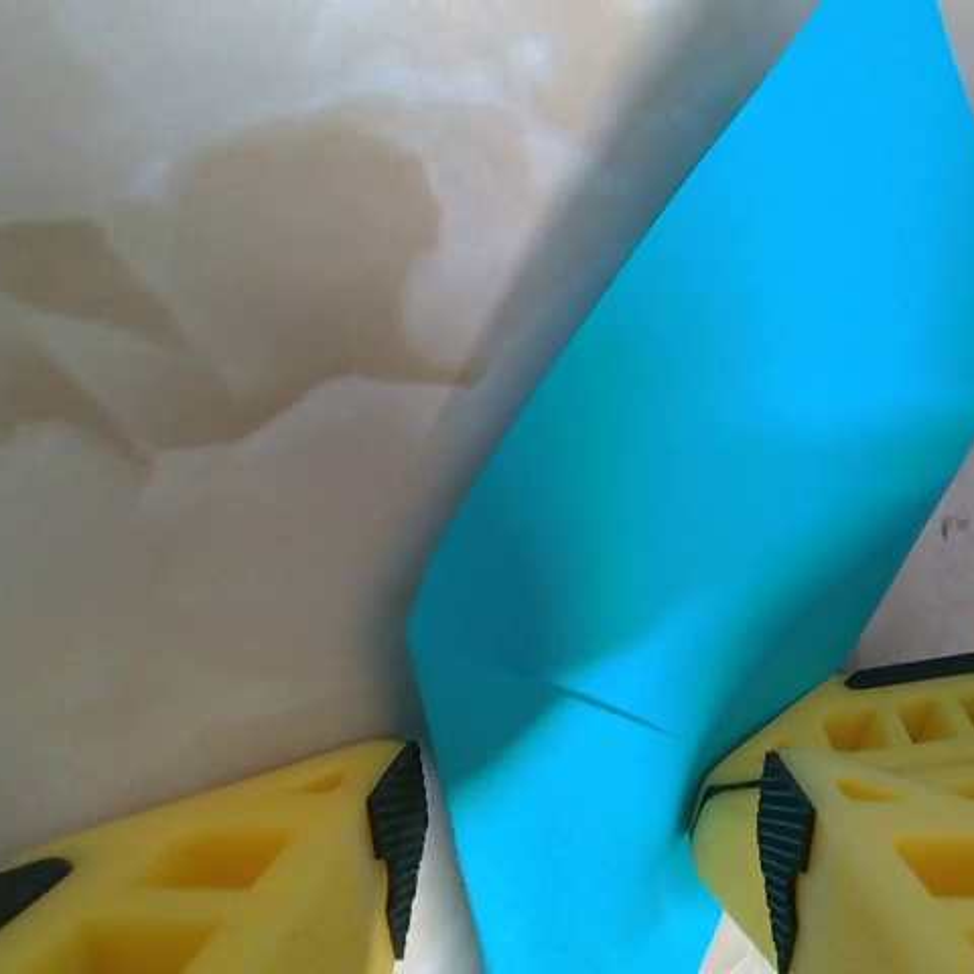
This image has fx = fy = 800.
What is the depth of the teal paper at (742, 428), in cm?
11.6
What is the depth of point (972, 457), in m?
0.18
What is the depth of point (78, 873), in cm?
6.2
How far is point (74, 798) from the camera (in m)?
0.07
